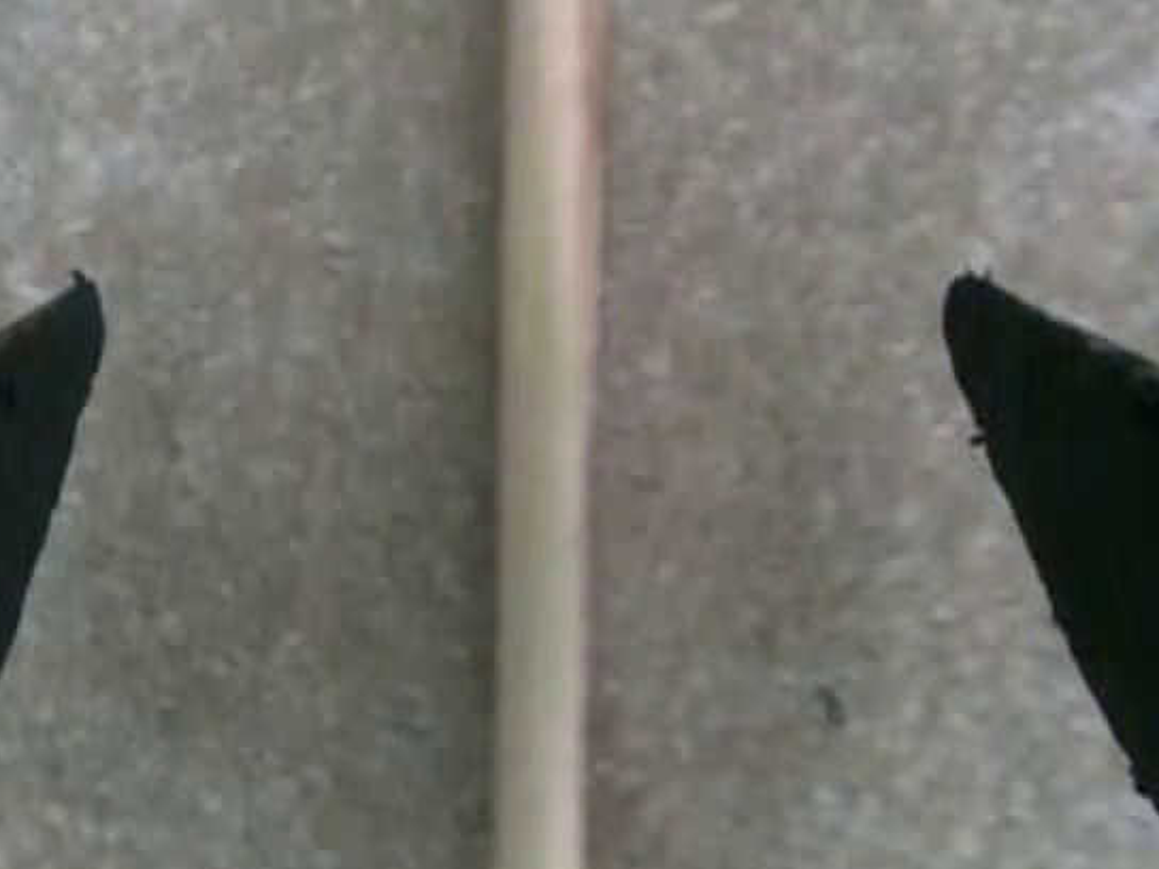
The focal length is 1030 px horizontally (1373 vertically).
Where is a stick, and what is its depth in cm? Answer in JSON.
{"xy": [544, 301], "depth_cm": 17.1}
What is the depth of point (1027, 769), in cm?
15.8
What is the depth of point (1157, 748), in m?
0.09
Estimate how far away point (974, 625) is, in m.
0.16
